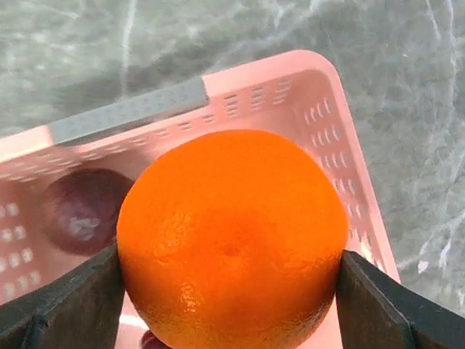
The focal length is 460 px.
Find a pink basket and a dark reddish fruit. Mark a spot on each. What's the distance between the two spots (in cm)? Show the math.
Pink basket: at (0, 272), depth ≈ 25.1 cm
Dark reddish fruit: at (85, 197), depth ≈ 25.6 cm
Gap in the image plane ≈ 6.1 cm
Depth gap = 25.6 − 25.1 = 0.5 cm
Total distance = √(gap in the image plane² + depth gap²) = √(6.1² + 0.5²) = 6.1 cm
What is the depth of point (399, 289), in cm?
10.4
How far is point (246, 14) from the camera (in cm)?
30.8
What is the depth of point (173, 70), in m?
0.31
